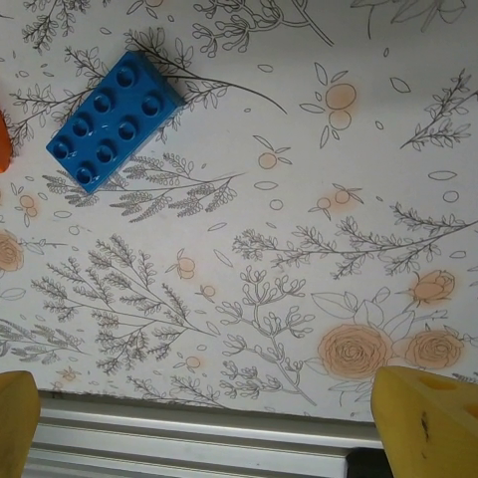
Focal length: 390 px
Input: With columns numbered from the right edge, is the column shift that would bring the blue brick at (115,121) to the centre positive or negative?
Output: negative
Input: Splitting the image down the middle and listing items per half, on which half's list, right or left, does the blue brick at (115,121) not appear?
Output: right
